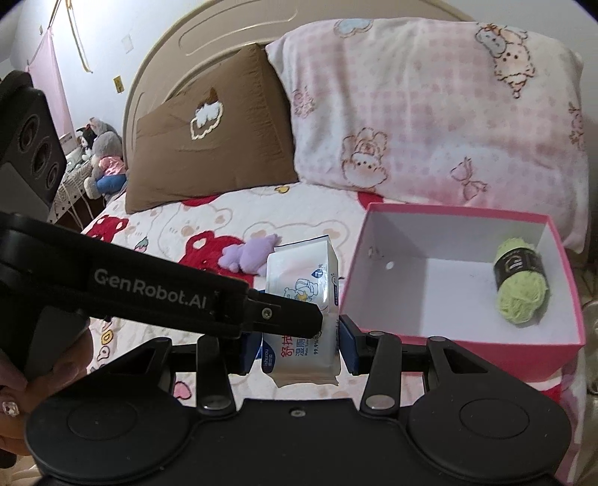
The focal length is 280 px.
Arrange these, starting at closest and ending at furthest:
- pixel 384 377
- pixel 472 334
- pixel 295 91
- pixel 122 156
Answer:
pixel 384 377 → pixel 472 334 → pixel 295 91 → pixel 122 156

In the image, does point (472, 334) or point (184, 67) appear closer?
point (472, 334)

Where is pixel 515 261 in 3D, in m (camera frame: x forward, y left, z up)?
(0.288, -0.290, -0.003)

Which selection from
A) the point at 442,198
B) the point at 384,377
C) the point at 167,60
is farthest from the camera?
the point at 167,60

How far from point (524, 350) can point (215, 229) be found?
2.047 feet

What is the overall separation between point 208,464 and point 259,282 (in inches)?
18.02

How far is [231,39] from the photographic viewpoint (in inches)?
21.49

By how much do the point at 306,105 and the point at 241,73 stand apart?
0.638 feet

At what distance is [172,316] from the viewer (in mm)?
72

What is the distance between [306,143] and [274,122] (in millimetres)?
97

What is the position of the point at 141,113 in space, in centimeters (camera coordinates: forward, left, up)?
(87.9, 62.4, 58.3)

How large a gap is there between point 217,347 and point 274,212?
538 millimetres

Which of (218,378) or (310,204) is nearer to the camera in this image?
(218,378)

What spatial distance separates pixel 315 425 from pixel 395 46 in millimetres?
541

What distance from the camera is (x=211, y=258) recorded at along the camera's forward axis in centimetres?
56.4

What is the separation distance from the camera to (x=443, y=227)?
1.198ft

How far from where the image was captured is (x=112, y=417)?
1.74 inches

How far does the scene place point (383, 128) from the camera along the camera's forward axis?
46.9 centimetres

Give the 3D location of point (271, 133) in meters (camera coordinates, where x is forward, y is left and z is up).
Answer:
(0.605, 0.061, 0.295)

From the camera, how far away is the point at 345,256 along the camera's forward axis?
0.476m

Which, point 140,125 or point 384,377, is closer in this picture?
point 384,377

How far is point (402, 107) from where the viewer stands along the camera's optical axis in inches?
16.65

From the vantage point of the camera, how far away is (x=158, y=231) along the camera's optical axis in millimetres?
706
